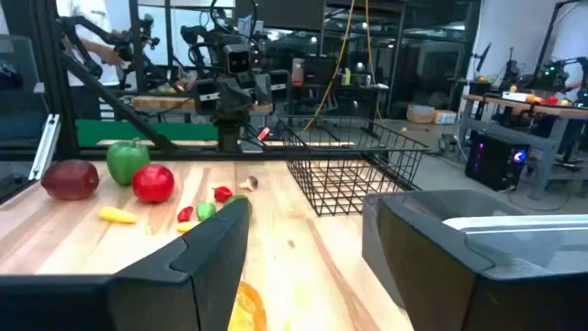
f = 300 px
Which is safer from a crop that removes the bottom part of the photo, the orange toy fruit near (248, 316) or the red pepper near (223, 193)?
=> the red pepper
Does `assert z(the red pepper near (223, 193)) >= z(the orange toy fruit near (248, 316))` pass, with z the distance along the camera's optical axis?
=> yes
